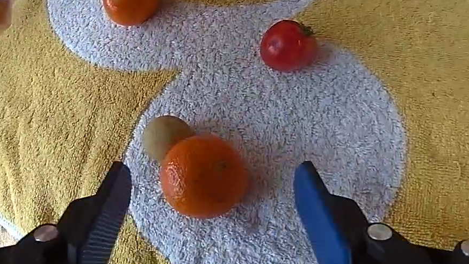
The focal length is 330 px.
Which of the orange near <202, 173> or the kiwi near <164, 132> has the larger y coordinate if y increases upward in the image? Format: JSON -> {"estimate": "the kiwi"}
Where would you grab the kiwi, its right or left side, to pull it out toward the nearest side edge of the image? Format: JSON -> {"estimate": "left"}
